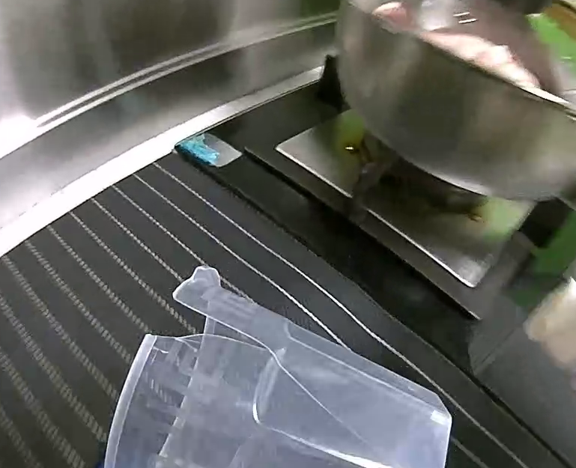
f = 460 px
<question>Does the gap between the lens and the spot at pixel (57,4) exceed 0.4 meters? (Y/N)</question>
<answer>N</answer>
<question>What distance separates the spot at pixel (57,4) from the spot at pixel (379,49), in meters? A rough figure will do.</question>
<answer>0.20 meters</answer>
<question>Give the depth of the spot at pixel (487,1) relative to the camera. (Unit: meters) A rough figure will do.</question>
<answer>0.28 meters</answer>
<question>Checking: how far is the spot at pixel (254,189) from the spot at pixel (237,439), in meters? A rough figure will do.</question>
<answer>0.27 meters</answer>
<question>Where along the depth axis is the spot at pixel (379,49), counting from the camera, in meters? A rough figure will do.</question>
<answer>0.25 meters</answer>
